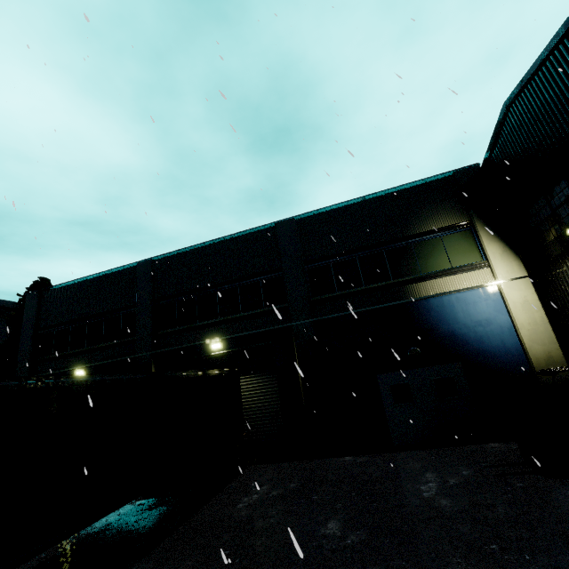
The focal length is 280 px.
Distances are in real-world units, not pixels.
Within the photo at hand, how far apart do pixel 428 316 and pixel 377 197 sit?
223 inches

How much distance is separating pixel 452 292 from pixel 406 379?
371cm

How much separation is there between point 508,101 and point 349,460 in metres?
13.1

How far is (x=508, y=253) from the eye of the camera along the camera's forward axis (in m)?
10.6

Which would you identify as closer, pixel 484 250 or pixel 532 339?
pixel 532 339

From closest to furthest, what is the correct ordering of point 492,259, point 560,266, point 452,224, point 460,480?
point 460,480 < point 560,266 < point 492,259 < point 452,224

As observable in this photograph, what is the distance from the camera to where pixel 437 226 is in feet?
38.7

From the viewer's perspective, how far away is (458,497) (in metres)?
6.21

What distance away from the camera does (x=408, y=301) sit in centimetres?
1121

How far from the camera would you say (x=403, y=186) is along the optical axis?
12430 millimetres

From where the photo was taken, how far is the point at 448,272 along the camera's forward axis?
36.8 ft

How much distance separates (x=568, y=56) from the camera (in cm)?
708

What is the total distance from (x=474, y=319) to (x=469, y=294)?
0.95 meters

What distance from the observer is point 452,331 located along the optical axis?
1066cm

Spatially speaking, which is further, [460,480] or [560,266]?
[560,266]

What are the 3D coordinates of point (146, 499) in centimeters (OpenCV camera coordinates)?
(-449, 697, 923)

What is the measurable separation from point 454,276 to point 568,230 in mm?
3568

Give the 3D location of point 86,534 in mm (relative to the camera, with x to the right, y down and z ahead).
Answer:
(-5090, 6440, 7320)

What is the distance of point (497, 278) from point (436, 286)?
2017 millimetres

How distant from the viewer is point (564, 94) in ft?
24.3

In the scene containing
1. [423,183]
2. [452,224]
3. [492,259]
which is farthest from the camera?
[423,183]

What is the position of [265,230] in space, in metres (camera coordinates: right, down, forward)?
(-0.94, -2.65, 14.03)

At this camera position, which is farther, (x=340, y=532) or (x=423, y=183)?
(x=423, y=183)
